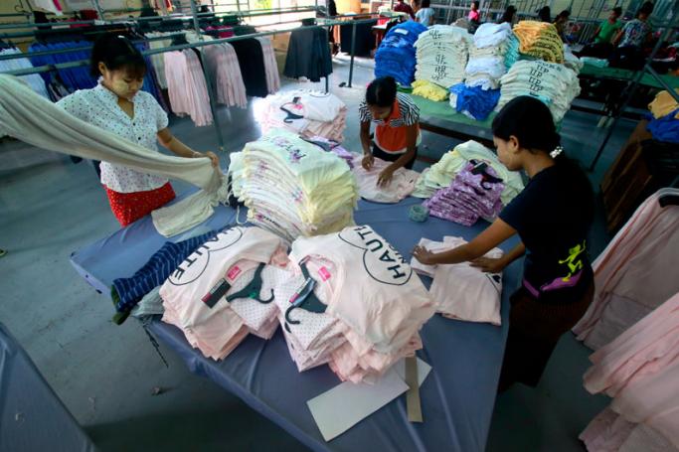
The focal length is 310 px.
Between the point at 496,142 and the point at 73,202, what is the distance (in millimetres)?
3885

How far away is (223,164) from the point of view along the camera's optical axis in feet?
12.7

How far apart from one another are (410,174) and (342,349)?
5.18 feet

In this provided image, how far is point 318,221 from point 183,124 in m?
4.80

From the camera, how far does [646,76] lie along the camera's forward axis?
4180mm

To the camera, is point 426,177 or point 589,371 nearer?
point 589,371

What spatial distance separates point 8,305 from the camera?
216 centimetres

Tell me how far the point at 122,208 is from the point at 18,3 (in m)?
6.79

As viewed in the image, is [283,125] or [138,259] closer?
[138,259]

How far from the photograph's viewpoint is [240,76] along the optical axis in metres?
4.38

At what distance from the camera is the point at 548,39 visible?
3213 mm

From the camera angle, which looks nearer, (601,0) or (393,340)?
(393,340)

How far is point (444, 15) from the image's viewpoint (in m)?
7.63

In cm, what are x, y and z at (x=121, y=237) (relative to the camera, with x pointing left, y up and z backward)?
(112, -6, -160)

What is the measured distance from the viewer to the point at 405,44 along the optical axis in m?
3.70

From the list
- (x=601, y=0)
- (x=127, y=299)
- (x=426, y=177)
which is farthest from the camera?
(x=601, y=0)

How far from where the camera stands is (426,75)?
3.69 meters

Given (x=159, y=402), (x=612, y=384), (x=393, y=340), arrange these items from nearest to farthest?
1. (x=393, y=340)
2. (x=612, y=384)
3. (x=159, y=402)

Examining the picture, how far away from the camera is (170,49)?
2963 millimetres

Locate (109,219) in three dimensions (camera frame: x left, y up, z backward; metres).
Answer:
(2.19, 0.07, -2.98)

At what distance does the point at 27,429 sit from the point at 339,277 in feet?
3.48

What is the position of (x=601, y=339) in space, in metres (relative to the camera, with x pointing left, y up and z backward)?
(-1.71, -0.74, -2.03)

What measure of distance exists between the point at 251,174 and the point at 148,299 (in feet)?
2.10
